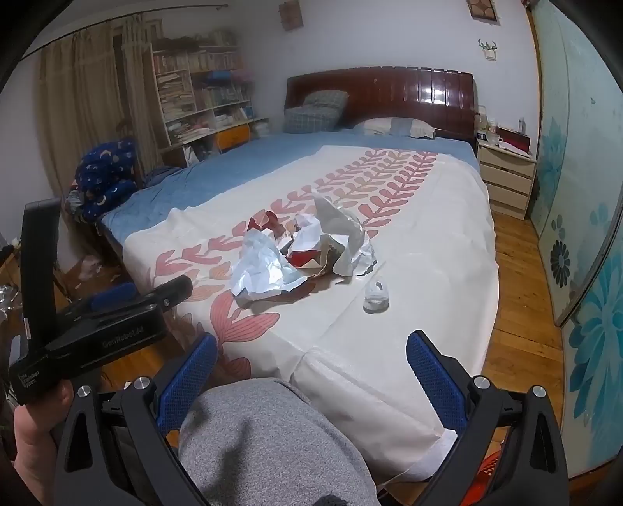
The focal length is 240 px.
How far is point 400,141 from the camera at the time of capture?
1.264 meters

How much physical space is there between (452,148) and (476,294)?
1271 mm

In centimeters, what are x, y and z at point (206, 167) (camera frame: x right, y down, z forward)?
(-66.2, -62.2, 131.1)

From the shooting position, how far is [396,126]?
58.06 inches

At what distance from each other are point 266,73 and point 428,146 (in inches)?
84.33

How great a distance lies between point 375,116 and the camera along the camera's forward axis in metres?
1.677

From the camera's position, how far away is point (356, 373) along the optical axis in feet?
0.738

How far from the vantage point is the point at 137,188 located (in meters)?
1.381

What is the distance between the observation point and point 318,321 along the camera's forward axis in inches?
10.98

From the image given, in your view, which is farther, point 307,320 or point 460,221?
point 460,221

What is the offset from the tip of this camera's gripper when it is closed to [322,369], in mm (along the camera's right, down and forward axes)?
(10, 69, 102)

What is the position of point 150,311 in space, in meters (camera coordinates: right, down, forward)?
(-0.089, 0.025, 0.108)

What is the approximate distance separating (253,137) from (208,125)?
1.705 feet

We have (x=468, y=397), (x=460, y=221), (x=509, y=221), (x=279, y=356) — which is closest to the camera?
(x=468, y=397)

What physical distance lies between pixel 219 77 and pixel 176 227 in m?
2.343

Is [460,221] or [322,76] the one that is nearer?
[460,221]

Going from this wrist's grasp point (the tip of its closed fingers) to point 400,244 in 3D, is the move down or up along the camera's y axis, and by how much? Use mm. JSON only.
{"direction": "up", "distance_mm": 76}

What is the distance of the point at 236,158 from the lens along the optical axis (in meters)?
1.371

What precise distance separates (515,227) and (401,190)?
133.2 centimetres

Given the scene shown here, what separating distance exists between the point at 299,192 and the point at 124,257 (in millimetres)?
599

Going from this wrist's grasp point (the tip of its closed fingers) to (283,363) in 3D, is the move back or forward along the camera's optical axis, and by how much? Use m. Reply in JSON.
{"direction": "forward", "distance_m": 0.115}

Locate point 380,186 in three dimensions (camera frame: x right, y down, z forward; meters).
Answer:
(0.213, -0.252, 0.697)

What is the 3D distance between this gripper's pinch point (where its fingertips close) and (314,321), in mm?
152

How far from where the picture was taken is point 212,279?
383 mm

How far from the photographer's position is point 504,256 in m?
1.043

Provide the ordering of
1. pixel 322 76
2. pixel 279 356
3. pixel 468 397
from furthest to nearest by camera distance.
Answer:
pixel 322 76 > pixel 279 356 > pixel 468 397
